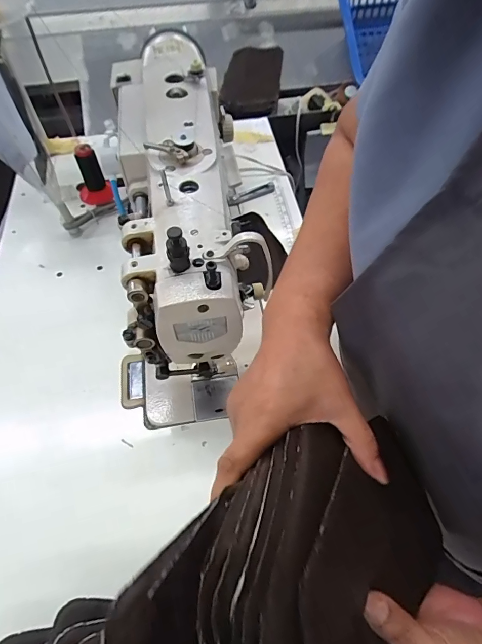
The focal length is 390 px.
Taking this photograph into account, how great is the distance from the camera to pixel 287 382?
27.6 cm

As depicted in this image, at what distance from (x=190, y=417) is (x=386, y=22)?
1188mm

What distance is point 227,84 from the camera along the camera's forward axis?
959 mm

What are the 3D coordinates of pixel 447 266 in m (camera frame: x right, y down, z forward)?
(0.108, -0.029, 0.205)

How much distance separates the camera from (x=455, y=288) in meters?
0.204

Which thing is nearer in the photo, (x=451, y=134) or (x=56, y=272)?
(x=451, y=134)

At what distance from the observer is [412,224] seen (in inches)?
8.32

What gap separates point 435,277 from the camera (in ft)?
0.693

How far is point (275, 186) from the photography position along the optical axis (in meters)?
0.758

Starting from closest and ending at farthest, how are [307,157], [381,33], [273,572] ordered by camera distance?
[273,572]
[307,157]
[381,33]

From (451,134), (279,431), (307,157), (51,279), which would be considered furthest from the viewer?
(307,157)

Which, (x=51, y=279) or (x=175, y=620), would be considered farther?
(x=51, y=279)

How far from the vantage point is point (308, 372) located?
279 millimetres

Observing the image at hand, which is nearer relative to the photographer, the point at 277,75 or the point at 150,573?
the point at 150,573

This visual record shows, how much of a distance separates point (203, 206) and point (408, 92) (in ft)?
0.771

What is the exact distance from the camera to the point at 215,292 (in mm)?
343

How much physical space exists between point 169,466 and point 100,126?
3.130 feet

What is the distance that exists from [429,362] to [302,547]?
0.396 feet

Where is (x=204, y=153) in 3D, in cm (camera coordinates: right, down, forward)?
(-4.1, -19.1, 44.8)

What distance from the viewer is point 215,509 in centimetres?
21.6

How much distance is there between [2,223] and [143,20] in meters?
0.743

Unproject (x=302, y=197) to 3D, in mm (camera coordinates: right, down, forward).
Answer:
(167, -337, 1065)
